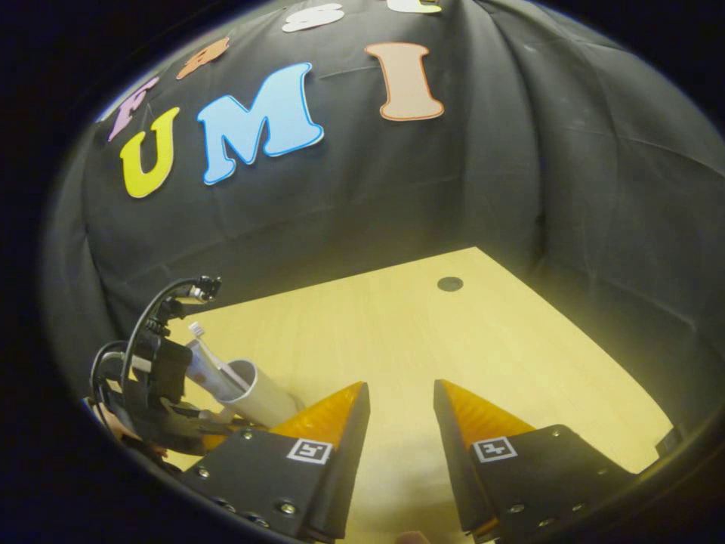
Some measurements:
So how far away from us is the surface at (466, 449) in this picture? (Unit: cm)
6.3 centimeters from the camera.
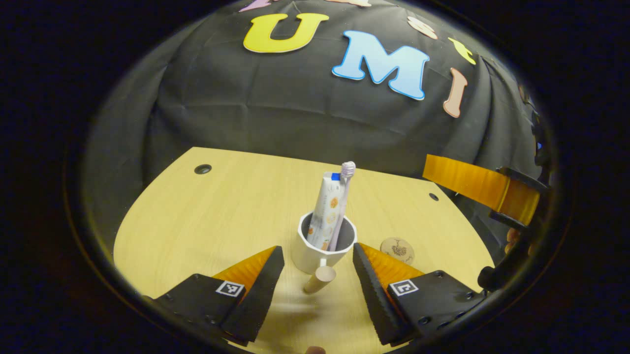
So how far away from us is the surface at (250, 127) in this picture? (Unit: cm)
57.4 centimeters from the camera.
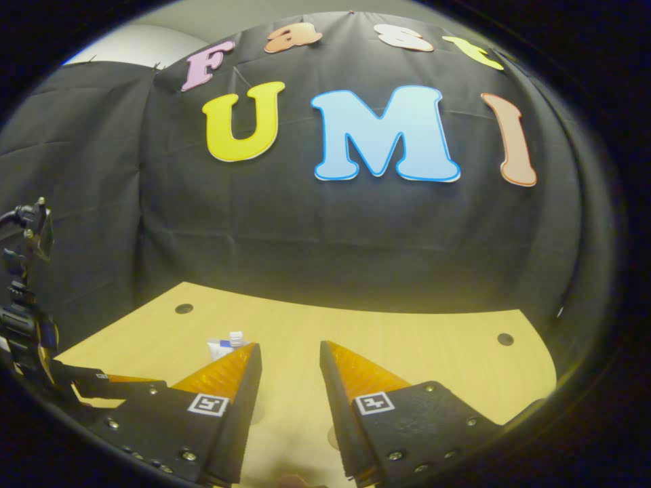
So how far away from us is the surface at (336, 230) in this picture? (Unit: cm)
56.3 centimeters from the camera.
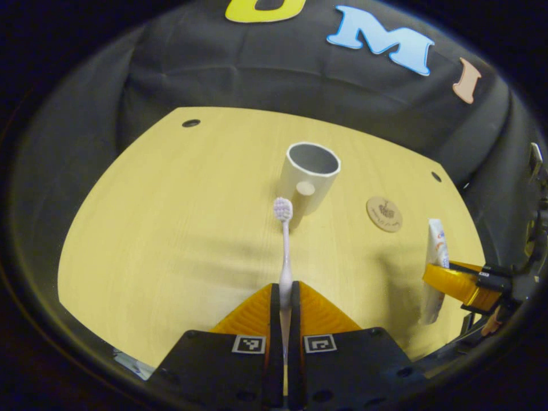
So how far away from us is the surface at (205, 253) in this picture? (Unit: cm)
25.2 centimeters from the camera.
